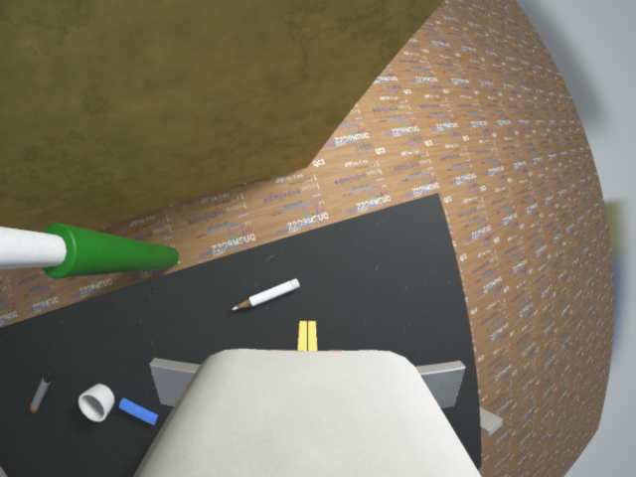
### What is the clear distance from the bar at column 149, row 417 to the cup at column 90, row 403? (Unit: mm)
13

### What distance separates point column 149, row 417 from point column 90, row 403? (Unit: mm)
111

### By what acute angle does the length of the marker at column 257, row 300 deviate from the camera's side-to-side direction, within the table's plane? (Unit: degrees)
22

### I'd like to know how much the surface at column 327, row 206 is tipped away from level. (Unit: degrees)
0

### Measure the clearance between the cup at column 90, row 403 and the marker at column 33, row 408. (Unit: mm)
89

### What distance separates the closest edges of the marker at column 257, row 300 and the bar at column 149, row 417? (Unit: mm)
238

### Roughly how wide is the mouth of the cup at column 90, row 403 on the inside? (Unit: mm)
46

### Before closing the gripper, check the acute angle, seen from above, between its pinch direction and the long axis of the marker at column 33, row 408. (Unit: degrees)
51

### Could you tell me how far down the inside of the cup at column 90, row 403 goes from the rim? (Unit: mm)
44

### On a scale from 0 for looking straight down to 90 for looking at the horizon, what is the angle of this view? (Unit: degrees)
16

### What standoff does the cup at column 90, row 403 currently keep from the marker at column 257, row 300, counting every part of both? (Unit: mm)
270

